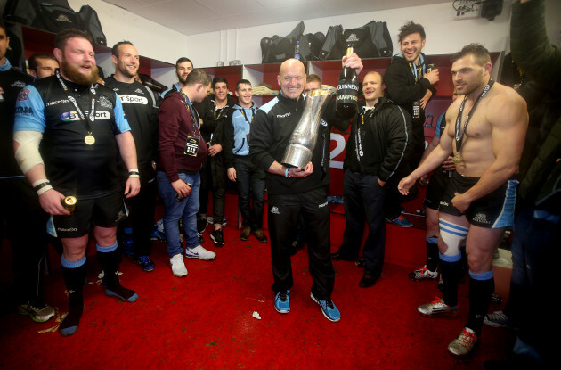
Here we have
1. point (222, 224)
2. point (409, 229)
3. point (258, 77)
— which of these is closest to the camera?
point (409, 229)

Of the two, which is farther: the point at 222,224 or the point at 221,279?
the point at 222,224

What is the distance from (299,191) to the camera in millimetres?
1810

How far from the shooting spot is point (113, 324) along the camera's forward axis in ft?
6.02

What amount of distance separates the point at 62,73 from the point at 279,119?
1.36 metres

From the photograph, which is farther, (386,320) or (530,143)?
(386,320)

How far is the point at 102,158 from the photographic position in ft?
5.60

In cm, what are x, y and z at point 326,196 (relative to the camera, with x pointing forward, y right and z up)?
(194, 34, -9)

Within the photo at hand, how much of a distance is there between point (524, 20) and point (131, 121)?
263 centimetres

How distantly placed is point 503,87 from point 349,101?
0.92 meters

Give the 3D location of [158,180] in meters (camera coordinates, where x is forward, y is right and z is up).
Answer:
(2.47, -1.17, 0.04)

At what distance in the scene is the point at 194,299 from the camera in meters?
2.15

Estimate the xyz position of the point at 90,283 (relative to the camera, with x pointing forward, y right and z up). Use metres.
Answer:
(2.28, -1.67, -0.87)

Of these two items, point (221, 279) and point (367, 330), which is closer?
point (367, 330)

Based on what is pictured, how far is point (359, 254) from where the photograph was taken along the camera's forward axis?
3.02 meters

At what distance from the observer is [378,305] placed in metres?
2.17

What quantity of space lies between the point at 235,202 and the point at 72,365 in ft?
8.11

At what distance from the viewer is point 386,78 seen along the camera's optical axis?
8.73 ft

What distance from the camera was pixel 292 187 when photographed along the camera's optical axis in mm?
1807

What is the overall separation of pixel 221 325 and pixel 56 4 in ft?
14.0

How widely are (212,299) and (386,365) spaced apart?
1.36 metres

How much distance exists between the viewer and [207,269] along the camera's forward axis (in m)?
2.62

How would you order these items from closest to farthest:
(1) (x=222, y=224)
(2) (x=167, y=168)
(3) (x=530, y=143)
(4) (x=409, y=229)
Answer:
(3) (x=530, y=143)
(2) (x=167, y=168)
(4) (x=409, y=229)
(1) (x=222, y=224)
